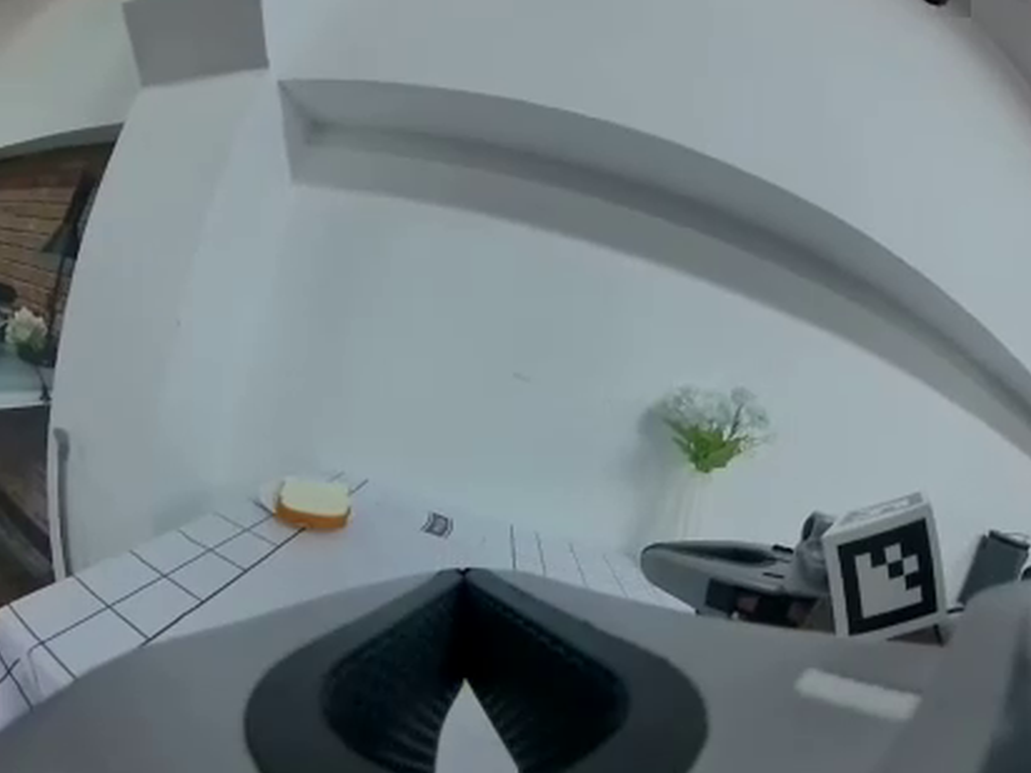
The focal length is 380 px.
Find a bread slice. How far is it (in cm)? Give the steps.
Location: (319, 506)
Edges: (279, 501), (349, 509)
Apparent size = √((349 - 279)² + (509 - 501)²) = 70 px
True size ≈ 10.4 cm
Depth = focal length · true size / apparent size = 380 · 10.4 / 70 = 56.5 cm
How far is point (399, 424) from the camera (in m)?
0.738
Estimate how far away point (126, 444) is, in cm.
58.2
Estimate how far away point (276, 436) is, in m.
0.757
